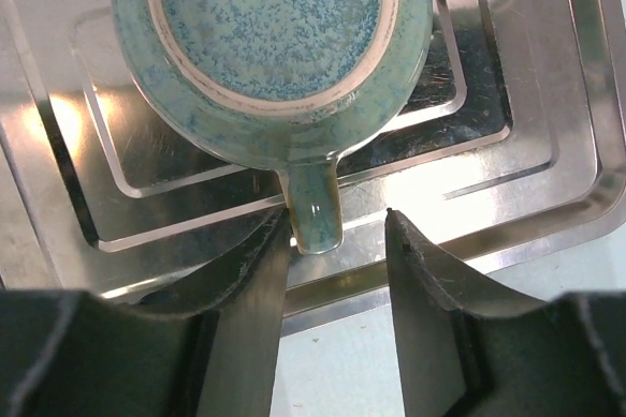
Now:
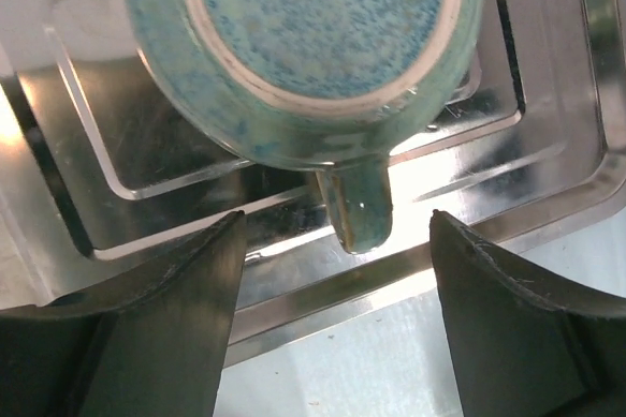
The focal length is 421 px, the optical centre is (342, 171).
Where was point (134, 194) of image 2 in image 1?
[137, 192]
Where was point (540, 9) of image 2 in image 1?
[526, 28]
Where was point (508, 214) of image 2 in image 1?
[495, 228]
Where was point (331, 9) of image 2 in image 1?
[278, 23]
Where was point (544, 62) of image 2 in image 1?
[532, 79]
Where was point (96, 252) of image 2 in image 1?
[100, 243]
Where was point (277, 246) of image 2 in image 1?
hidden
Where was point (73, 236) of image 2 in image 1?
[83, 228]
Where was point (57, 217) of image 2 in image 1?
[71, 209]
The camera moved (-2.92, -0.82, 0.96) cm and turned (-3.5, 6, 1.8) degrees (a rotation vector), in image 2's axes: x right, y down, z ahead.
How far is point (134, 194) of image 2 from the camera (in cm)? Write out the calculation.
Match in image 1: (137, 192)
Lens distortion: small
With the camera's turn undone = (137, 192) rotated by (3.5, -6, -1.8) degrees = (80, 174)
Shift in x = 80 - 134 = -54 px
Pixels from centre = 80 - 342 = -262 px
Depth = (focal length * move right - pixels from centre * move ahead) / shift = (421 * (-2.92) - (-262) * 0.96) / (-54) = (-1229.32 - (-251.52)) / (-54) = -977.8 / (-54) = 18.1 cm
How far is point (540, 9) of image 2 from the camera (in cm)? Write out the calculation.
Match in image 1: (526, 28)
Lens distortion: small
With the camera's turn undone = (526, 28) rotated by (3.5, -6, -1.8) degrees = (474, 0)
Shift in x = 474 - 540 = -66 px
Pixels from centre = 474 - 342 = 132 px
Depth = (focal length * move right - pixels from centre * move ahead) / shift = (421 * (-2.92) - 132 * 0.96) / (-66) = (-1229.32 - 126.72) / (-66) = -1356.04 / (-66) = 20.5 cm
